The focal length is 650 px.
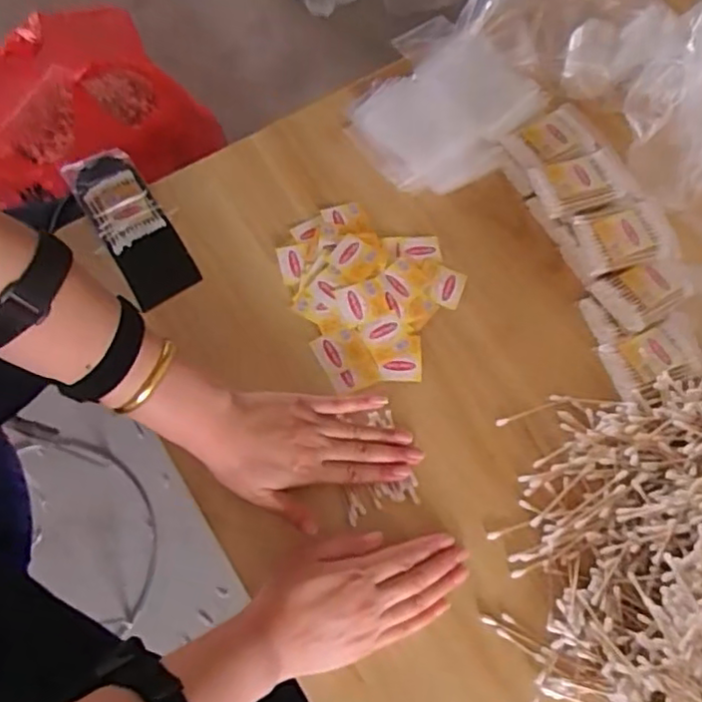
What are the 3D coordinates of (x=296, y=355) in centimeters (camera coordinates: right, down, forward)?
(-4.9, 0.4, 58.6)

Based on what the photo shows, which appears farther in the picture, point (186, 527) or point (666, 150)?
point (186, 527)

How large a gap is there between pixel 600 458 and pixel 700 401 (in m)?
0.093

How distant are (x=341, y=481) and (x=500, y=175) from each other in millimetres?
344

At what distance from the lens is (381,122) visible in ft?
2.116

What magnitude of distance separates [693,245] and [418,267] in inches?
10.42

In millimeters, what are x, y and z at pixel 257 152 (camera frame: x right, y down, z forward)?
(-95, -202, 658)

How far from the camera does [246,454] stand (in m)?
0.507

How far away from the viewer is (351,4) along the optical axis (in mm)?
1374

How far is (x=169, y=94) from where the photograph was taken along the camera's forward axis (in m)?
1.053

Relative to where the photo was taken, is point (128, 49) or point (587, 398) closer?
point (587, 398)

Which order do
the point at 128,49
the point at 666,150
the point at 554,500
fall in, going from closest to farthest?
the point at 554,500 → the point at 666,150 → the point at 128,49

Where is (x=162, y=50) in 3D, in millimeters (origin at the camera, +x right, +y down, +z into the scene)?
(-392, -624, 1345)

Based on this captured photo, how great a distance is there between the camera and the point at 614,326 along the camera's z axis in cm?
58.5

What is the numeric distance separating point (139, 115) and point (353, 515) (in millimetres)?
795

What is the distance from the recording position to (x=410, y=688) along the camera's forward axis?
1.655ft

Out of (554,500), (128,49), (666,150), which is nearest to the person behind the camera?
(554,500)

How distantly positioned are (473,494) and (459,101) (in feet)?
1.256

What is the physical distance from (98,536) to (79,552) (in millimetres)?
35

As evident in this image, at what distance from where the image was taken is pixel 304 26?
4.493 feet

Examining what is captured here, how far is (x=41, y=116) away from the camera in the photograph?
1.076 meters

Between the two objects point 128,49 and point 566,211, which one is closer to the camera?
point 566,211

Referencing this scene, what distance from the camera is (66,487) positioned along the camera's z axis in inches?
40.60
